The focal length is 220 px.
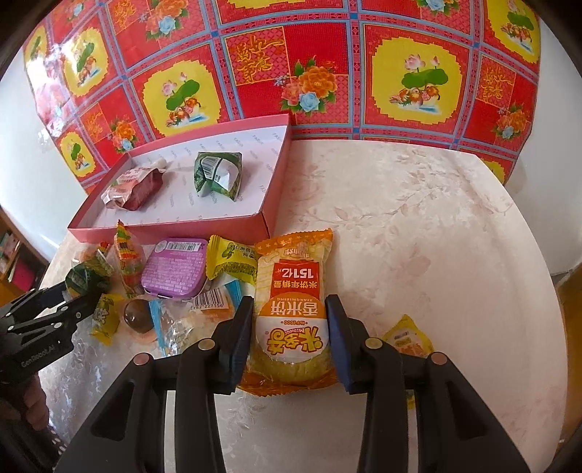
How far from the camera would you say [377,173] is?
19.6 cm

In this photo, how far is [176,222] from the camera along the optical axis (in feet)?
0.471

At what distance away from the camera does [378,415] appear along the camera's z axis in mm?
43

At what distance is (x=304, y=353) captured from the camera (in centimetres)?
9.0

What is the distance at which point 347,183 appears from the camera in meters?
0.191

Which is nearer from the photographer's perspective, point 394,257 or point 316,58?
point 394,257

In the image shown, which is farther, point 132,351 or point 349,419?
point 132,351

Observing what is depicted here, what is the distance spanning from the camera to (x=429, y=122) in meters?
0.208

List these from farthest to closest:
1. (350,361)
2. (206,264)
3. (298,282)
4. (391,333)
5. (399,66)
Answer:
(399,66)
(206,264)
(298,282)
(391,333)
(350,361)

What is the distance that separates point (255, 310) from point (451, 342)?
0.115 metres

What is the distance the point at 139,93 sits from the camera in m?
0.198

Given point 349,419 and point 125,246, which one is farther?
point 125,246

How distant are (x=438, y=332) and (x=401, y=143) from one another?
8.59 inches

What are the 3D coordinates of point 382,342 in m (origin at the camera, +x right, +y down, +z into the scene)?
(0.034, 0.037, 0.074)

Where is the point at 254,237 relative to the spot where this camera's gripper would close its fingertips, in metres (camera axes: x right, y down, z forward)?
(-0.027, -0.041, 0.022)

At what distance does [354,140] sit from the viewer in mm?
238

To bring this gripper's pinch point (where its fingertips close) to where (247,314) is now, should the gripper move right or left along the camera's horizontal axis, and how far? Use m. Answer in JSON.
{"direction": "left", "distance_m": 0.021}

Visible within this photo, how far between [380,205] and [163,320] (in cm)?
17.8

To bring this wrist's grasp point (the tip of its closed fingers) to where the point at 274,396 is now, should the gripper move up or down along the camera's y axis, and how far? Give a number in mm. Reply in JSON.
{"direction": "down", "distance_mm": 44}

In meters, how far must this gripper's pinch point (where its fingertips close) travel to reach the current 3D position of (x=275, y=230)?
0.062

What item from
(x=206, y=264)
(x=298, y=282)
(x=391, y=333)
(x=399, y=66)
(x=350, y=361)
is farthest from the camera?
(x=399, y=66)

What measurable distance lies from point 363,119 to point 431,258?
185 mm

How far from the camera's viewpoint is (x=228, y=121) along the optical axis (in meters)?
0.246

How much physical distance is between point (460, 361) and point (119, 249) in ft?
0.771

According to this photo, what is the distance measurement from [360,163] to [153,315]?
223 millimetres

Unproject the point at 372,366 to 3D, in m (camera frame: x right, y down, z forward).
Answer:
(0.028, 0.043, 0.066)

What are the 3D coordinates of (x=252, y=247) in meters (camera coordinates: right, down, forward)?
(-0.028, 0.002, 0.156)
